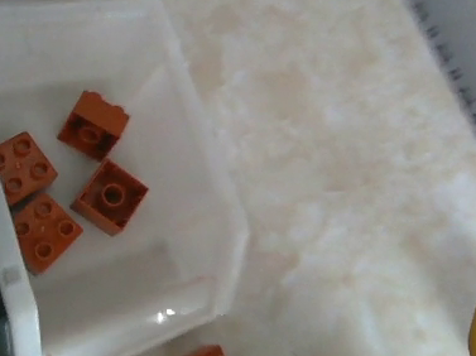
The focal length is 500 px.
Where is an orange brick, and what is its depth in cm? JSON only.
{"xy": [46, 230], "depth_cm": 26.4}
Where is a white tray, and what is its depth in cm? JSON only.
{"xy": [110, 322], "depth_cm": 24.4}
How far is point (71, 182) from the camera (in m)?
0.300
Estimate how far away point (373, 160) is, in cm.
43.5
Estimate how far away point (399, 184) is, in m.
0.440
